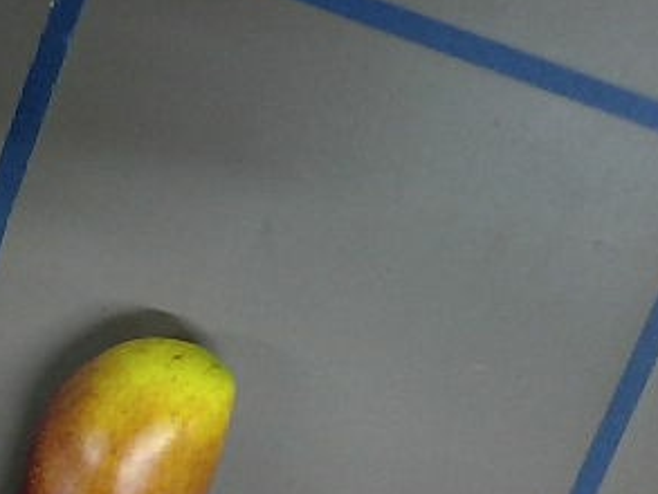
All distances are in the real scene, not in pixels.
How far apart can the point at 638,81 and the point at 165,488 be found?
0.208m

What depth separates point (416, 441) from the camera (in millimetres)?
390

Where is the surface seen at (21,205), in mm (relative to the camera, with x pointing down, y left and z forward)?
(-14, 104, 346)

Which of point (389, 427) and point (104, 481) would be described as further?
point (389, 427)

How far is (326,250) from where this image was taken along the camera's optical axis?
366mm

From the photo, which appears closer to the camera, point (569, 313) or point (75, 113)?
point (75, 113)

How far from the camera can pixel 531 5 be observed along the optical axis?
352 mm

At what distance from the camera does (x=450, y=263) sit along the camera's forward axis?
0.373m

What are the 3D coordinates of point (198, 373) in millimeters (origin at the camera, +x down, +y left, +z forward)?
(40, 41, 332)

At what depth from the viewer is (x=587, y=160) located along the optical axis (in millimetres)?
370

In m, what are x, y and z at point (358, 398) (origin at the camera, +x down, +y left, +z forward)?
(0.054, -0.010, 0.382)

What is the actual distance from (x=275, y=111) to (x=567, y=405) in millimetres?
152

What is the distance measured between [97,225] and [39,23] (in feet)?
0.233

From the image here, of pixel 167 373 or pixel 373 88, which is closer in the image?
pixel 167 373

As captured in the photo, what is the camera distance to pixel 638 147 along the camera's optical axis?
372mm

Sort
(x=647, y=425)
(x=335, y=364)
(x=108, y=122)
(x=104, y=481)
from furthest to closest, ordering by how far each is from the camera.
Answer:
(x=647, y=425)
(x=335, y=364)
(x=108, y=122)
(x=104, y=481)

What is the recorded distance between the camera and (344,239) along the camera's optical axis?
365 mm

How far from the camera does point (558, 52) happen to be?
35.8 centimetres

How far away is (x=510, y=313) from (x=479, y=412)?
39mm

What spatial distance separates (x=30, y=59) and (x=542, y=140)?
6.93 inches

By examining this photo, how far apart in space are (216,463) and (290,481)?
0.164 feet

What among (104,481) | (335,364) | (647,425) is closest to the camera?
(104,481)

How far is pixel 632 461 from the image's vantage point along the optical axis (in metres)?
0.405
